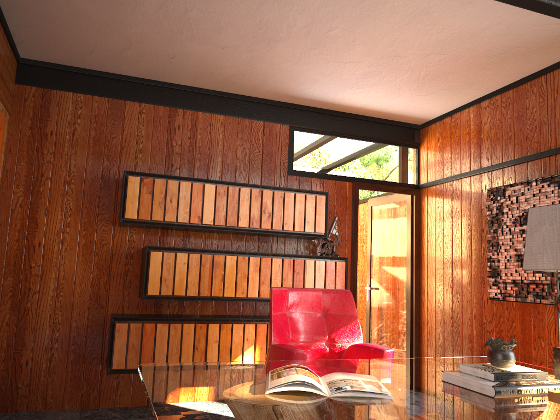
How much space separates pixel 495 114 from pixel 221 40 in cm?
226

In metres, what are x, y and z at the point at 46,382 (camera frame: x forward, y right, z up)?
(3.49, -1.68, -1.24)

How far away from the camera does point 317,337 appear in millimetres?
3054

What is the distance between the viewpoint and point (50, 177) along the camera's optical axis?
12.0 ft

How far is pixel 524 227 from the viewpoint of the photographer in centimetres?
346

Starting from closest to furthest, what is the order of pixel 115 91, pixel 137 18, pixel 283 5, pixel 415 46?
1. pixel 283 5
2. pixel 137 18
3. pixel 415 46
4. pixel 115 91

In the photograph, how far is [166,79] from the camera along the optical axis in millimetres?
3967

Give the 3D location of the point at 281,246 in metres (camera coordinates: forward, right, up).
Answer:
(4.22, 0.01, -0.32)

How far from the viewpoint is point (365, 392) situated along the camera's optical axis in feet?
5.27

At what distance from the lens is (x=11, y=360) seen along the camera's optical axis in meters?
3.43

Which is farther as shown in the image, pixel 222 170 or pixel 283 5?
pixel 222 170

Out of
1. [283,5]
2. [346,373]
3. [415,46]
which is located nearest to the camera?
[346,373]

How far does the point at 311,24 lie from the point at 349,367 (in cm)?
204

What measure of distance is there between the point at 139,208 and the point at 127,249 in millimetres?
432

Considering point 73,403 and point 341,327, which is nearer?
point 341,327

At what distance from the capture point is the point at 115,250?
3.76m

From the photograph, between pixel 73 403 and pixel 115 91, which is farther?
pixel 115 91

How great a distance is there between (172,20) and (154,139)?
1160 mm

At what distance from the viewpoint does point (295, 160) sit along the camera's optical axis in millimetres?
4385

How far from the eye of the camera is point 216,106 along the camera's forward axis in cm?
416

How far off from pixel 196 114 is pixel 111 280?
4.99ft

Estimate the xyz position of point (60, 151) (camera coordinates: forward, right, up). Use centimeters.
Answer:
(370, -168, 45)

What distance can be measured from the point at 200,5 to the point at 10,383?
9.43 feet
